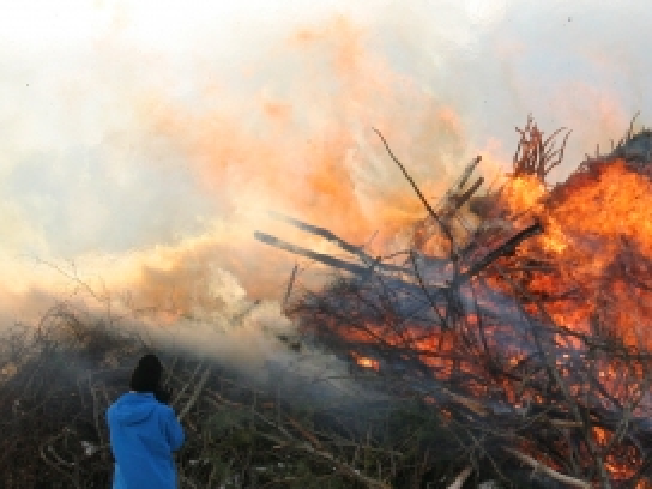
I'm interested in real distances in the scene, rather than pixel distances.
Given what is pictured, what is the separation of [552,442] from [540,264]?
211cm

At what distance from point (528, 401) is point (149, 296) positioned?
3827mm

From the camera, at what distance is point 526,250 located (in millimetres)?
12521

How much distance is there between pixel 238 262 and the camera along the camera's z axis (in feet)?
42.0

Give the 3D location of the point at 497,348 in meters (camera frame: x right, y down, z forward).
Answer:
(1.54, 0.94, 11.64)

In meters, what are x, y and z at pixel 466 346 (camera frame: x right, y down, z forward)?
(1.26, 0.92, 11.71)

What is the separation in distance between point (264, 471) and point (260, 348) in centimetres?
143

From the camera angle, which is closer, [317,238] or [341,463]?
[341,463]

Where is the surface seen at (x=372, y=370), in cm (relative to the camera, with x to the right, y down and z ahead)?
(42, 113, 1175)

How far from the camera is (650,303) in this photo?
12058 millimetres

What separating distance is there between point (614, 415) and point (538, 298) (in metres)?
1.71

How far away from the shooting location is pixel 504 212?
1314 cm

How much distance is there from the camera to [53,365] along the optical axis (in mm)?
12328

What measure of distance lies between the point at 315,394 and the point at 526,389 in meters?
1.89

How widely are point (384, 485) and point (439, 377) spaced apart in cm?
151

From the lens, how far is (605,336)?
11.6 m

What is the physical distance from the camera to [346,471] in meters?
10.7

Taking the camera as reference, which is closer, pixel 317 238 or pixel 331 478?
pixel 331 478

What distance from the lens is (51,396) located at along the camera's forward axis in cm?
1203

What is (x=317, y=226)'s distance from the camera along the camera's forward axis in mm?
13030

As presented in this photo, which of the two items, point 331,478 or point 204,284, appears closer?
point 331,478
